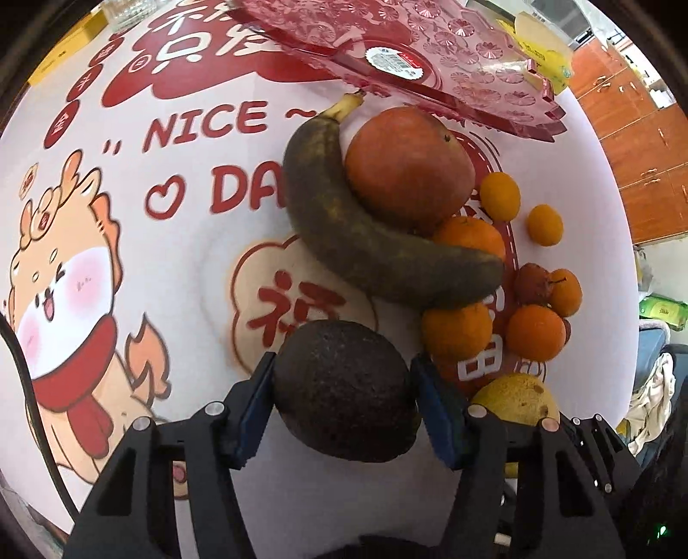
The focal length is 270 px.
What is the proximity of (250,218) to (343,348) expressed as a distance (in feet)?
0.304

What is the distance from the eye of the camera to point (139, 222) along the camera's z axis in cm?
12.3

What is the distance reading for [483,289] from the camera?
0.345ft

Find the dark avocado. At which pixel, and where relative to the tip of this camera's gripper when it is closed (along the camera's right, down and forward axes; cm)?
[344, 389], offset (0.1, -0.2, -4.5)

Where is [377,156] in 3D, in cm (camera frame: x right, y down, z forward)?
(1.6, -6.1, 10.8)

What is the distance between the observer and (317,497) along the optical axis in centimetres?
13.1

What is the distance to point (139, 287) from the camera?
0.398ft

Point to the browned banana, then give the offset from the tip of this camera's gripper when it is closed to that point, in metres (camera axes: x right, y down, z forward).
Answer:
(369,240), offset (0.012, -0.057, -0.020)

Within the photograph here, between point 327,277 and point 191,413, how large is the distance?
0.366ft

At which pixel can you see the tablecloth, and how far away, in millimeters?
(171,240), 128 millimeters

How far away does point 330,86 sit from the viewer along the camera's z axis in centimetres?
15.6

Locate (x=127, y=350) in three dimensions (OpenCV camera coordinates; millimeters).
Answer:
(-128, 35, 116)

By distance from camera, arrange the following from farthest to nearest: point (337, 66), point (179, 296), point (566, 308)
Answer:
point (566, 308)
point (179, 296)
point (337, 66)

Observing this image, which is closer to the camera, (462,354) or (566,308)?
(462,354)

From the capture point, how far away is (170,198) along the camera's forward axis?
0.129 meters

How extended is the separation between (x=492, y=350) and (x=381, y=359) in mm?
116

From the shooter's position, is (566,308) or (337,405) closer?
(337,405)

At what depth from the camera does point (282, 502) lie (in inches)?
4.98

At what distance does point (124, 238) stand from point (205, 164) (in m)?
0.070

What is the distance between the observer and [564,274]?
0.153m
